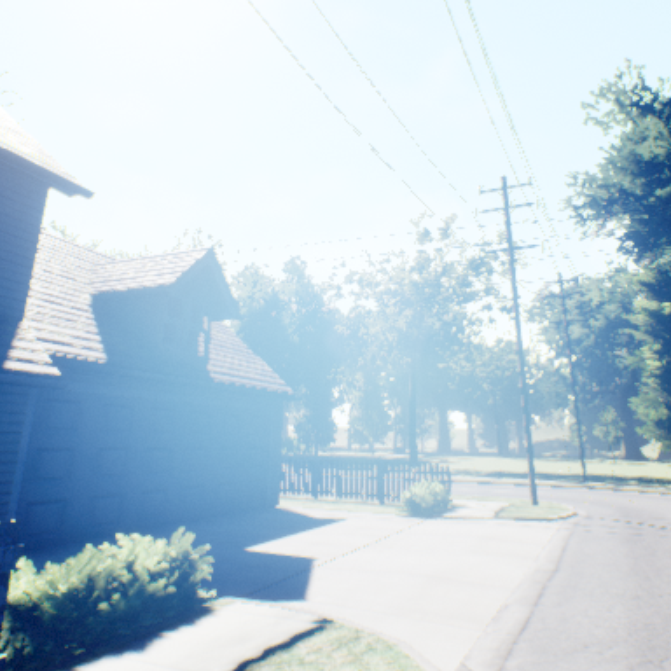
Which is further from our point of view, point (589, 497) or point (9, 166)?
point (589, 497)

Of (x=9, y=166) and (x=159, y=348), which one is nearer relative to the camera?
(x=9, y=166)

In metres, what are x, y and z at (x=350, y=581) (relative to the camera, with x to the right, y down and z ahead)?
(0.20, 3.49, 8.91)

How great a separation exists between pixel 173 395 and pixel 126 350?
1.80 metres

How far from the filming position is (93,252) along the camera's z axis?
712 inches

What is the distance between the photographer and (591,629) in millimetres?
7031

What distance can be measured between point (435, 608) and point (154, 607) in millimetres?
3389

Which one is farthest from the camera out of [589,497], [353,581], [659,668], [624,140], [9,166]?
[624,140]

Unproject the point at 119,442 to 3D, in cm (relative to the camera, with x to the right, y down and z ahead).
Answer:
(-476, 224, 1270)

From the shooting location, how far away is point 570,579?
9483 millimetres

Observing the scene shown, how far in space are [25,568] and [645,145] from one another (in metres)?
49.3

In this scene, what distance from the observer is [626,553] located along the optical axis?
11836 mm

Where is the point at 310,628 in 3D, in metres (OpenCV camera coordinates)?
(-0.29, 3.03, 6.54)

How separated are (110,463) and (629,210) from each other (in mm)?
45498

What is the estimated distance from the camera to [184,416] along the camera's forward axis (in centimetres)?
1472

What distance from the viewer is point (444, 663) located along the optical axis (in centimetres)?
591

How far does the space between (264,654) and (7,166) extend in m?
9.25

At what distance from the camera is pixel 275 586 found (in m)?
8.68

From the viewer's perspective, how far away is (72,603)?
575cm

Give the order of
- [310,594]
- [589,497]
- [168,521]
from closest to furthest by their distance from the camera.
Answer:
[310,594]
[168,521]
[589,497]

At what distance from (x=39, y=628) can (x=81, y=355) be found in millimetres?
6805

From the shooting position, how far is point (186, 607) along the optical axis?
24.9ft

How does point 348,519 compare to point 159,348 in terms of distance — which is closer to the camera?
point 159,348
